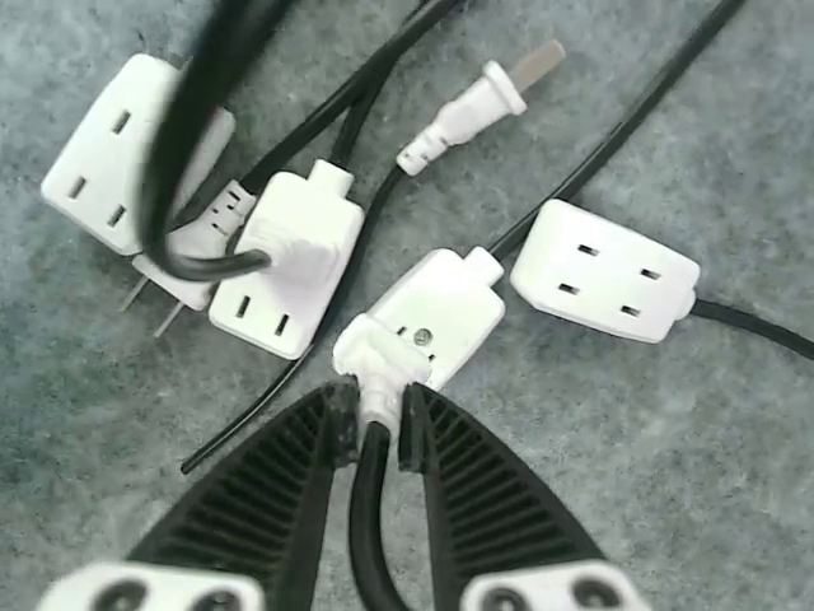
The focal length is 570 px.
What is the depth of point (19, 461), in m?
0.192
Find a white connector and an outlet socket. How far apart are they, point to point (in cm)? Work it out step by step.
White connector: at (426, 312), depth ≈ 16.8 cm
Outlet socket: at (603, 273), depth ≈ 16.3 cm
Offset in the image plane ≈ 5.1 cm
Depth offset = 16.8 − 16.3 = 0.5 cm
Total distance = √(offset in the image plane² + depth offset²) = √(5.1² + 0.5²) = 5.1 cm
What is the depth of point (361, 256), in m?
0.181
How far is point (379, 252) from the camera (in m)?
0.182
